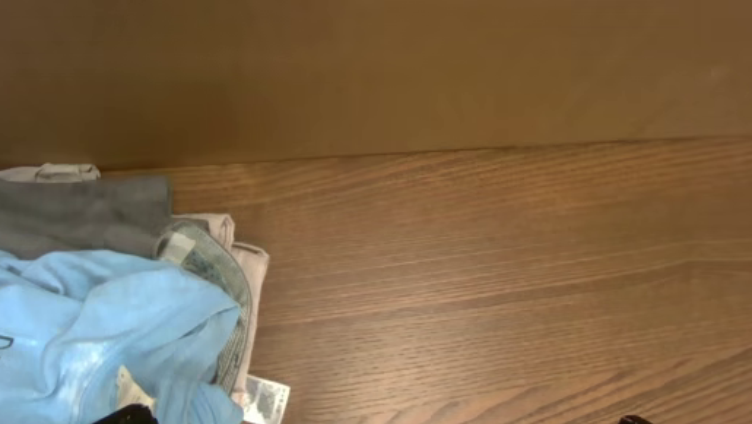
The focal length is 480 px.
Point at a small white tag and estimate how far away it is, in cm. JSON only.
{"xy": [269, 394], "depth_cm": 40.0}
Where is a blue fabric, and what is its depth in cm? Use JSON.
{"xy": [31, 326], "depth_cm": 28.1}
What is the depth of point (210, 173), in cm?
45.7
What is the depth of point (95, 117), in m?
0.355
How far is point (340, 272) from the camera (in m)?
0.450
